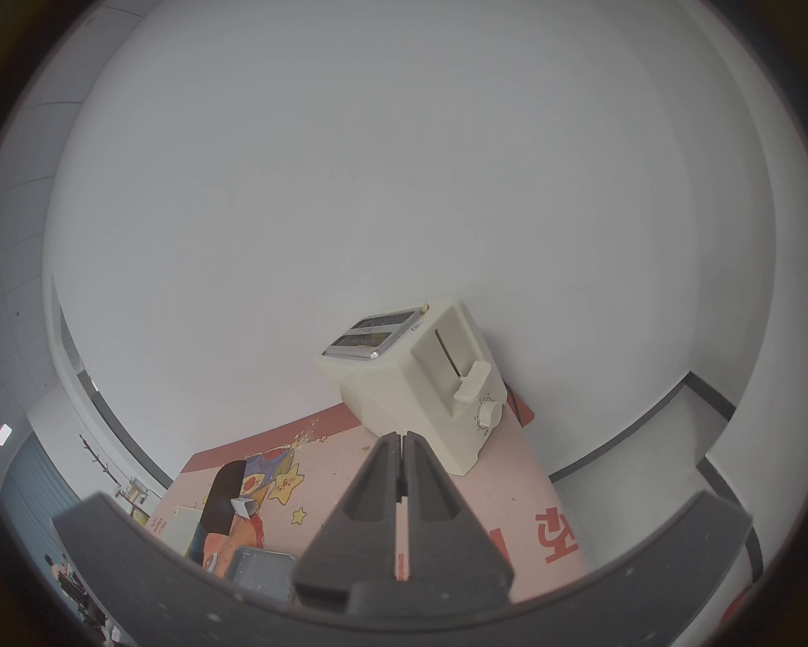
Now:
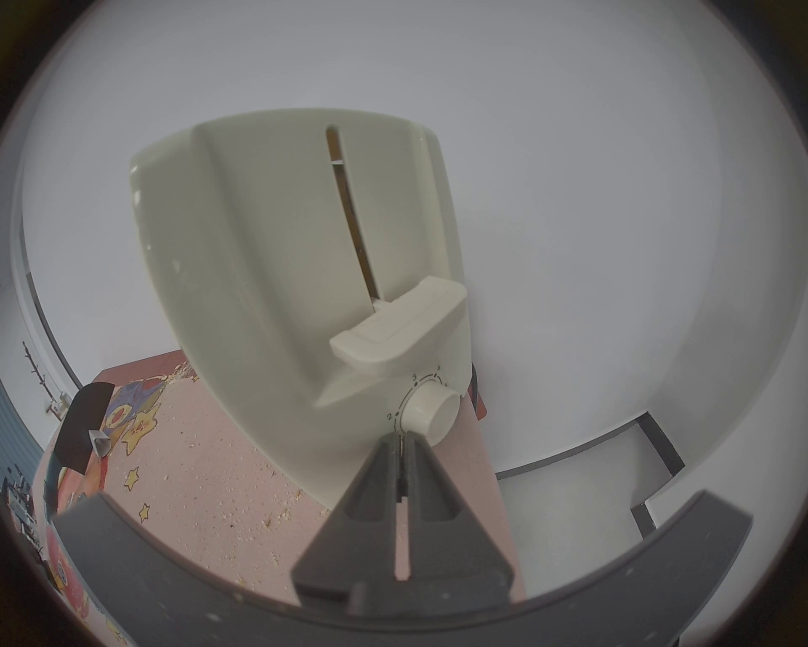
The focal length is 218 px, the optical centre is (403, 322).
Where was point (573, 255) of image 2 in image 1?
[562, 284]
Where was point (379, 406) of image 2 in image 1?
[470, 412]
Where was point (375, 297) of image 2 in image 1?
[459, 375]
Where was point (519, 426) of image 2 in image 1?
[569, 419]
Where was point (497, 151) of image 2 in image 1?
[488, 242]
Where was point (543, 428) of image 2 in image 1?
[591, 416]
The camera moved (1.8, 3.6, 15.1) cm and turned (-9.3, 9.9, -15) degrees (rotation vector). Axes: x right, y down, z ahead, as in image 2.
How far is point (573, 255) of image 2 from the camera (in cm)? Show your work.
Same point in image 1: (562, 284)
Lens distortion: too large to triangulate
Depth by eye ~ 26.2 cm
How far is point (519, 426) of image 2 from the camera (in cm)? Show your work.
Same point in image 1: (569, 419)
Lens distortion: too large to triangulate
Depth by eye ~ 47.9 cm
